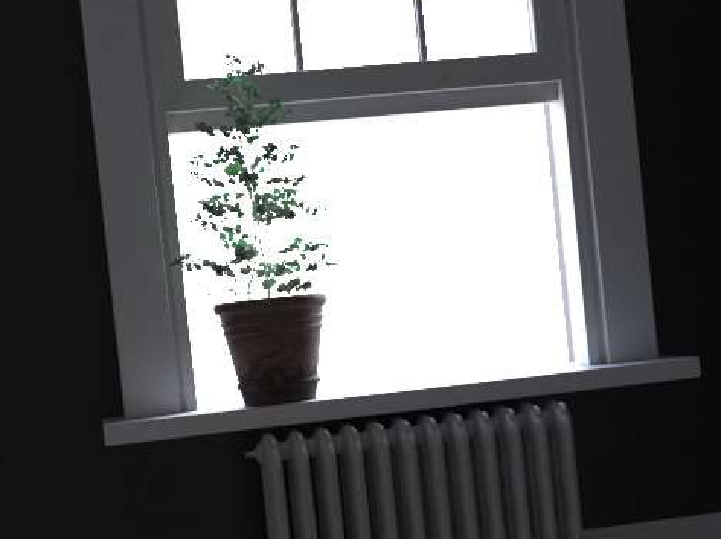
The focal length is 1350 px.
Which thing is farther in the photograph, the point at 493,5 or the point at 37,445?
the point at 493,5

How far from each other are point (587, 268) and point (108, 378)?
5.52 ft

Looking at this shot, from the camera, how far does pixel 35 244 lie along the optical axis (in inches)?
175

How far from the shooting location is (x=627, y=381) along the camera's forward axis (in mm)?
4533

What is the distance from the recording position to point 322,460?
4248 mm

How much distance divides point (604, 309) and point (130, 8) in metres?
1.89

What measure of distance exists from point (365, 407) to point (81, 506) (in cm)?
101

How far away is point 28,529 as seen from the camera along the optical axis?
441cm

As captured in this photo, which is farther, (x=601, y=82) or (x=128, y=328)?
(x=601, y=82)

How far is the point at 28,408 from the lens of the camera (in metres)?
4.43

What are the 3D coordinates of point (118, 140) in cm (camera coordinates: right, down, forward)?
(-79, -42, 439)

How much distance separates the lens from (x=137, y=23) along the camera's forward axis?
14.5ft

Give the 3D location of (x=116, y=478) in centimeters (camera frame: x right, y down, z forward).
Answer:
(-82, 70, 447)

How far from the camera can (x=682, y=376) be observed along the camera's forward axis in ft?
15.0

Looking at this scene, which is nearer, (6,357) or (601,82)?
(6,357)

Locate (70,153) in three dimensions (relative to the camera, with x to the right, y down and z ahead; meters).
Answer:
(-0.97, -0.39, 4.49)

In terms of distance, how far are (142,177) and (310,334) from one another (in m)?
0.75

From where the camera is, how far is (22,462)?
442 centimetres

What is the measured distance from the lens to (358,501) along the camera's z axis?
13.9ft

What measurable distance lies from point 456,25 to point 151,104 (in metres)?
1.08

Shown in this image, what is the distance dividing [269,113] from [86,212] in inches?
27.3
